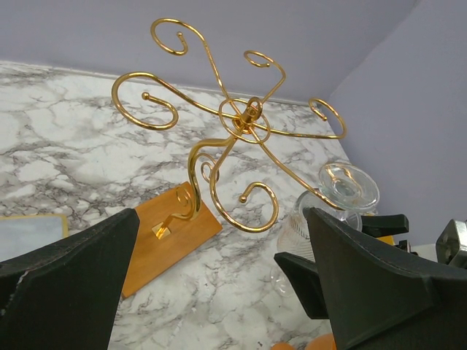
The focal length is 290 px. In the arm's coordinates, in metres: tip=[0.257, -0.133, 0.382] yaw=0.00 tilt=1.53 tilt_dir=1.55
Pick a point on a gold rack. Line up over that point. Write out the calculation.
Gold rack: pixel (245, 127)
Where the gripper would land: (121, 328)
Error right in the image ≈ 0.041 m
Error up in the image ≈ 0.133 m
Image right, in the arm's axes = (cos(yaw), sin(yaw)) = (cos(0.00), sin(0.00)) = (1.000, 0.000)
Image up, in the arm's axes = (-sin(yaw), cos(yaw)) = (0.000, 1.000)
Move = error right × image right + error up × image up = 0.041 × (1.000, 0.000) + 0.133 × (0.000, 1.000) = (0.041, 0.133) m
New position = tip + move = (0.257, -0.133) + (0.041, 0.133) = (0.298, 0.000) m
Distance to move = √(0.041² + 0.133²) = 0.139 m
Lined up already (within 0.02 m)? 0.139 ≥ 0.02, so no
